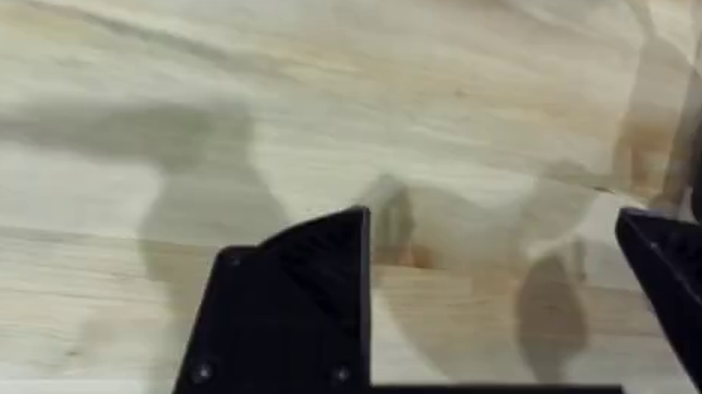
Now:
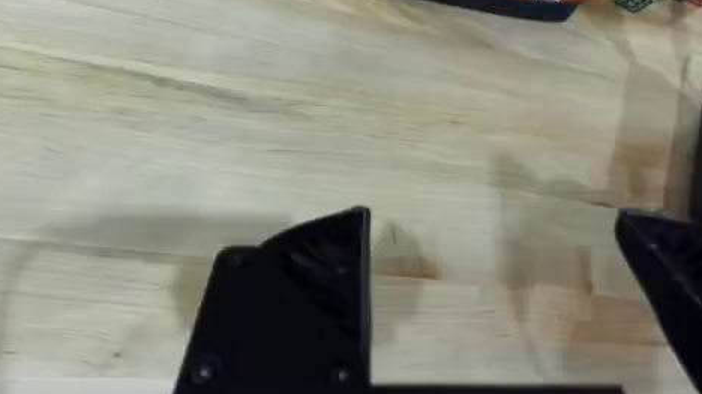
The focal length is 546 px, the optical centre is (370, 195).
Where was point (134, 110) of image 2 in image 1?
[85, 62]
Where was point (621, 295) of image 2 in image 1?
[612, 285]
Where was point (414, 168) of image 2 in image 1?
[412, 144]
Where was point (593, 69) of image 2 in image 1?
[609, 39]
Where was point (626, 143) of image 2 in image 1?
[633, 123]
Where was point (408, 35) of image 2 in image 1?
out of view
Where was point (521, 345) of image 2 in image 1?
[508, 336]
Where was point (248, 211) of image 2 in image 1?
[223, 190]
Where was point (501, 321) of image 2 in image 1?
[491, 312]
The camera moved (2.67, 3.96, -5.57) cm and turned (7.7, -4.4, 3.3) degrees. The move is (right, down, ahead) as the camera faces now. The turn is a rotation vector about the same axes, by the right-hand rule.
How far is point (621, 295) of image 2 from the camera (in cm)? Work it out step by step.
Same point in image 1: (612, 285)
Lens distortion: small
Without the rotation = (612, 285) rotated by (-7.7, 4.4, -3.3) degrees = (680, 351)
Disparity in x = 680 − 621 = 59 px
Pixels from centre = 680 − 370 = 310 px
Depth = (focal length × move right − pixels from centre × move ahead) / disparity = (546 × 2.67 − 310 × (-5.57)) / 59 = (1457.82 − (-1726.7)) / 59 = 3184.52 / 59 = 54.0 cm
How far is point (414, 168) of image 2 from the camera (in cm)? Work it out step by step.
Same point in image 1: (412, 144)
Lens distortion: small
Without the rotation = (412, 144) rotated by (-7.7, 4.4, -3.3) degrees = (453, 214)
Disparity in y = 214 − 168 = 46 px
Pixels from centre = 214 − 195 = 19 px
Depth = (focal length × move down − pixels from centre × move ahead) / disparity = (546 × 3.96 − 19 × (-5.57)) / 46 = (2162.16 − (-105.83)) / 46 = 2267.99 / 46 = 49.3 cm
